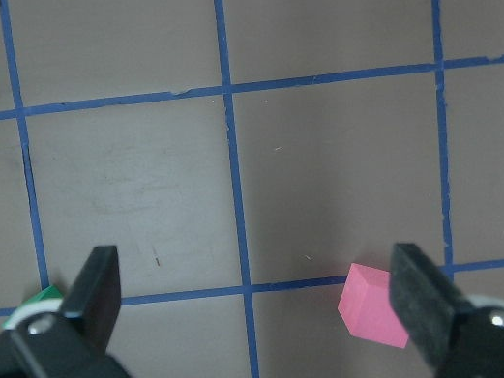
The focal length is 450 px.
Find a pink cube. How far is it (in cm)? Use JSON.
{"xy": [365, 309], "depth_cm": 47.1}
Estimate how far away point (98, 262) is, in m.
0.13
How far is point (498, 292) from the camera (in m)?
0.53
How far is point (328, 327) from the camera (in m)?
0.54
